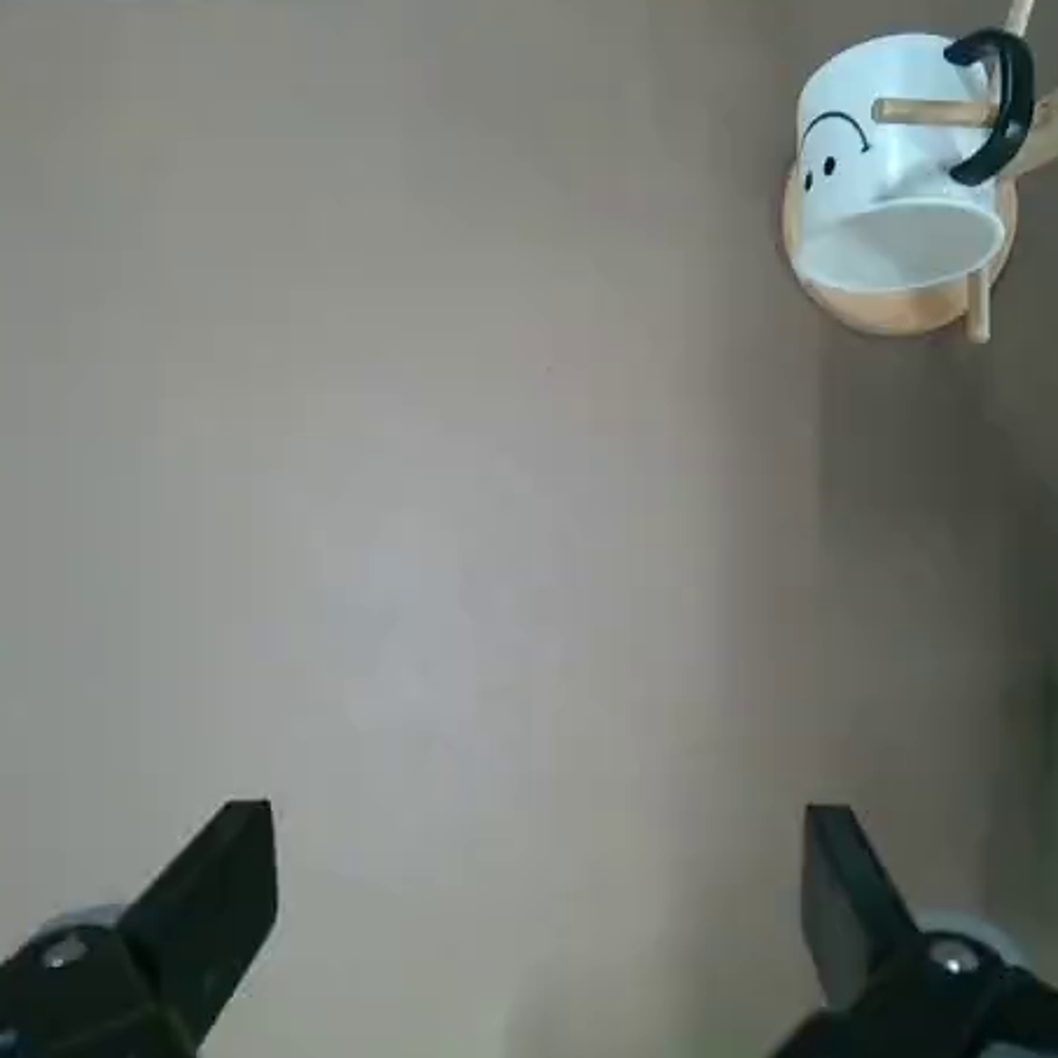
The width of the mug is 9.9 centimetres.
In this image, the depth of the mug is roughly 39.6 centimetres.
